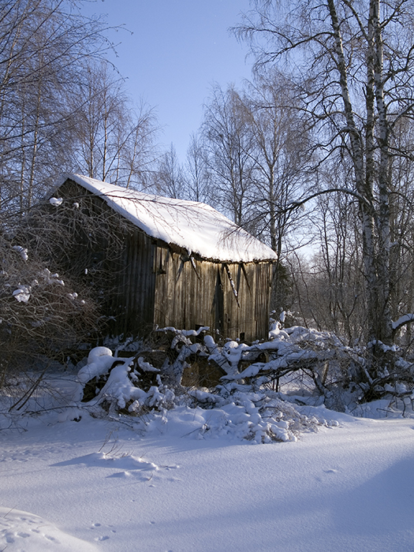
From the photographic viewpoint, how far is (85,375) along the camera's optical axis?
7566 millimetres

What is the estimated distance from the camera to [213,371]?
31.8 ft

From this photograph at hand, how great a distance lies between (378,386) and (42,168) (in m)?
6.79

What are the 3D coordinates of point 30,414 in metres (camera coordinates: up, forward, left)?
(-2.16, 7.16, 2.76)

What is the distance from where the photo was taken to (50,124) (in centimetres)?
517

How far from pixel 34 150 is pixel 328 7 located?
8.10 metres

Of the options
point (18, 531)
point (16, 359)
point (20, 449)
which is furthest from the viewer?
point (16, 359)

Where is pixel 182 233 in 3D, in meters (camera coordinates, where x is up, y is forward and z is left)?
(1.07, 11.41, 0.61)

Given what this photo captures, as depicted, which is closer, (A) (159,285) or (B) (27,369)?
(B) (27,369)

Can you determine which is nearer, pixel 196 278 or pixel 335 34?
pixel 335 34

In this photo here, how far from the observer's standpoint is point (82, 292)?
9000 millimetres

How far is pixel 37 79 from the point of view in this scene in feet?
17.0

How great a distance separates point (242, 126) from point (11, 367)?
67.0ft

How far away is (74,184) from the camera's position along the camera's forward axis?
11.8 m

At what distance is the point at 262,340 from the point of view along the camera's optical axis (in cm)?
1376

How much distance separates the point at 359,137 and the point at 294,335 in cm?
518

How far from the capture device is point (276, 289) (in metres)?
21.2

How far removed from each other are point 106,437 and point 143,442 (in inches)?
23.8

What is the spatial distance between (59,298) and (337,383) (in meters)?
5.63

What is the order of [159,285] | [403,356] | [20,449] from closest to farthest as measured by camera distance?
[20,449] < [403,356] < [159,285]

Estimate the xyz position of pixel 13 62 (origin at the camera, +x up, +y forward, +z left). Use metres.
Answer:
(2.40, 5.17, 2.19)

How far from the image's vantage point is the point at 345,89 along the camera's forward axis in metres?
10.1

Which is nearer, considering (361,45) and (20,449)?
(20,449)
